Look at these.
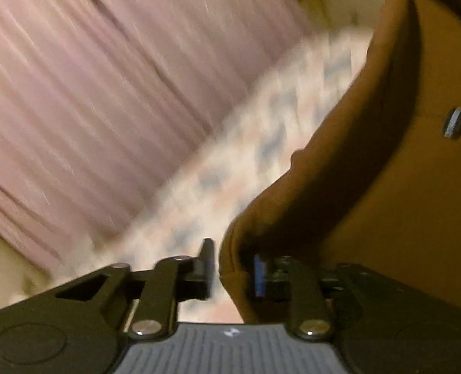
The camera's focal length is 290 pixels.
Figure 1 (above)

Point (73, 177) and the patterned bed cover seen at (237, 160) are 104.2 cm apart.
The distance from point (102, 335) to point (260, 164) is 89.9 cm.
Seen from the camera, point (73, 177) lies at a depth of 149.4 cm.
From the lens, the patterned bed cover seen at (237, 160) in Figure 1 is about 103.3 cm away.
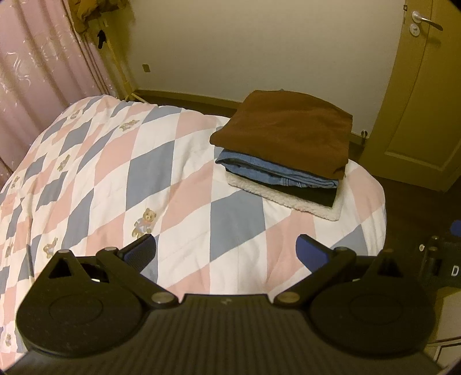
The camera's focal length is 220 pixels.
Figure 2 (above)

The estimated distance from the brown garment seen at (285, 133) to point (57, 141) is 100.0 cm.
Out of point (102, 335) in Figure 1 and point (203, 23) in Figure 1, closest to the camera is point (102, 335) in Figure 1.
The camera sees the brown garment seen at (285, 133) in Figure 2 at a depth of 40.2 cm.
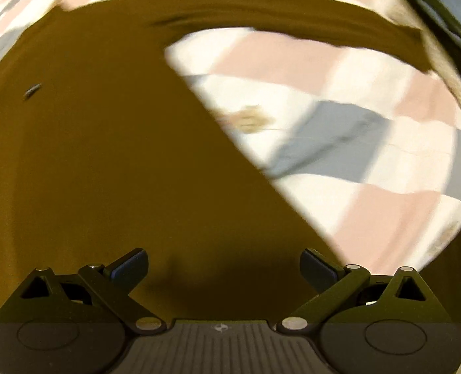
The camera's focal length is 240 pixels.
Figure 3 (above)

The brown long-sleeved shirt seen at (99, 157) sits 23.4 cm from the camera.
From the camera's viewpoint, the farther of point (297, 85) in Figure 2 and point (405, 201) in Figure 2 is point (297, 85) in Figure 2.
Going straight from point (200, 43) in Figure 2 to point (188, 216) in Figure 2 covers 144.7 cm.
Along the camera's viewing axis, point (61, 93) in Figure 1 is 126.7 cm out.
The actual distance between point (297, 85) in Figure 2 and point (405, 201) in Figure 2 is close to 107.6 cm.
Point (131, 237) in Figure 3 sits 21.9 cm from the camera.
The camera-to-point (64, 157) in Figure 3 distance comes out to 23.4 cm.
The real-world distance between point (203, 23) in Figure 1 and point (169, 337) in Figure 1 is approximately 177.3 cm.
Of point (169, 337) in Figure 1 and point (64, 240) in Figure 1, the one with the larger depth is point (64, 240) in Figure 1.
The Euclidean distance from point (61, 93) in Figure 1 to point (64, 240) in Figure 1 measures 90.1 cm.
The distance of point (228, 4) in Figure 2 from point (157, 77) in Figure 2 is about 107.7 cm.
